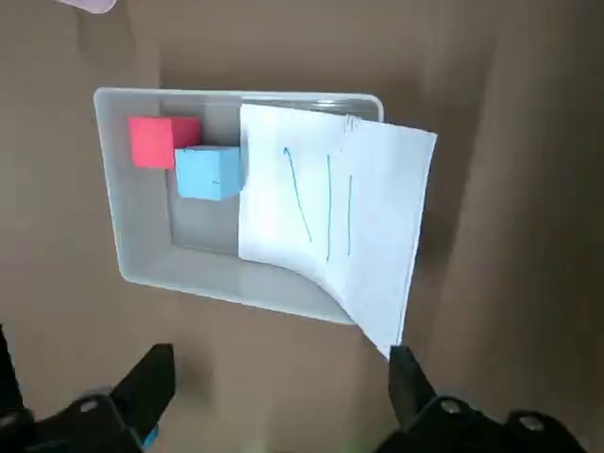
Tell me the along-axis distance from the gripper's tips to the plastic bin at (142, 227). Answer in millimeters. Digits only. 346
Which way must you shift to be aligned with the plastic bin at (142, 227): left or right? left
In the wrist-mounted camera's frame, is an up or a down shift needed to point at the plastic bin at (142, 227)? up
